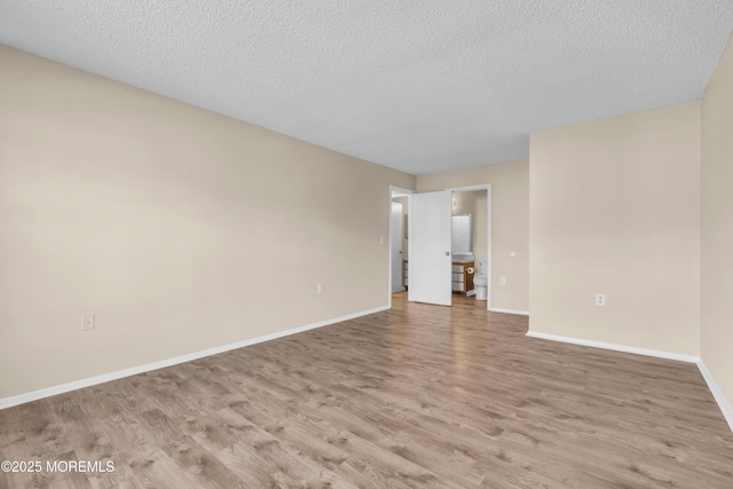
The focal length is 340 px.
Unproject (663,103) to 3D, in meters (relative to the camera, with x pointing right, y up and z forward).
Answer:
(2.77, 1.31, 3.14)

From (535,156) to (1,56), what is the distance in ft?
15.6

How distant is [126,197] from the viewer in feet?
9.15

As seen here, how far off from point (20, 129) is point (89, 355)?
1.69 m

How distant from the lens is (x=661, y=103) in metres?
3.14

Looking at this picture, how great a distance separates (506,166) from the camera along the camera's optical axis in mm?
5473

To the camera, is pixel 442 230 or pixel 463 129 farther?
pixel 442 230

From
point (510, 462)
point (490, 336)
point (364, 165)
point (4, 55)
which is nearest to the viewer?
point (510, 462)

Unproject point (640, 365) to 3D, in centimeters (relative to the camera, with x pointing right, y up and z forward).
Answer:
(245, -109, 301)

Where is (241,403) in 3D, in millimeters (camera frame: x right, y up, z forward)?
(-862, -1094, 2316)

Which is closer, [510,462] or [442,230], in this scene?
[510,462]

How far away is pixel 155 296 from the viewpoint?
2.97 meters

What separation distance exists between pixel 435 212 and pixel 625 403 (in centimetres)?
415

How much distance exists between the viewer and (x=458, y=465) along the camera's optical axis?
1.66 metres

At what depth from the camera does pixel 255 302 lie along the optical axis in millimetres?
3754

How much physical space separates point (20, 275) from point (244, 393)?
5.69ft

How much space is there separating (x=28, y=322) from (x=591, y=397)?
3998 millimetres

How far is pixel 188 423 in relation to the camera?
2.06 m

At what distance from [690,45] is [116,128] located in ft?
13.9

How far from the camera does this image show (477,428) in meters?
1.98

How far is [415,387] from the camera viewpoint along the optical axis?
2555 mm

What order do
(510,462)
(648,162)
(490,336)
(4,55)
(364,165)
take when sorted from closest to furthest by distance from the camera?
(510,462) → (4,55) → (648,162) → (490,336) → (364,165)

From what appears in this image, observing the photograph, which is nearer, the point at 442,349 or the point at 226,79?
the point at 226,79
